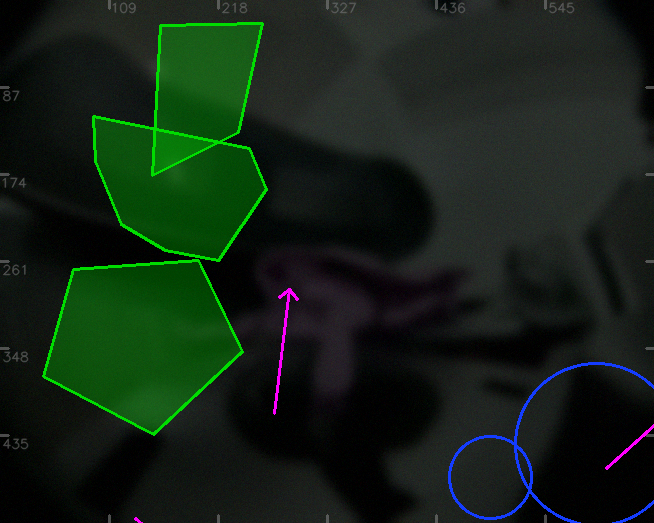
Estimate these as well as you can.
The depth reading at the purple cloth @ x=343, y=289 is 99 millimeters.
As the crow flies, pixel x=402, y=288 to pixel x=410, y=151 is 379 millimeters.
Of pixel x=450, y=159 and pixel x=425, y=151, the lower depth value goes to pixel x=450, y=159.
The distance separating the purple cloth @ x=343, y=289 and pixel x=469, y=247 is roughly 312 millimeters.
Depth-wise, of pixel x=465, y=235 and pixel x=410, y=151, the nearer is pixel x=465, y=235.
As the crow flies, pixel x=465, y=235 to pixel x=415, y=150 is 252 millimeters.
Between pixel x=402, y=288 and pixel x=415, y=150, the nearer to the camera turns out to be pixel x=402, y=288.
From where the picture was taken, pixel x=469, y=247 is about 259 millimeters away.
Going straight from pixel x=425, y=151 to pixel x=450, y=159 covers 70 millimeters.
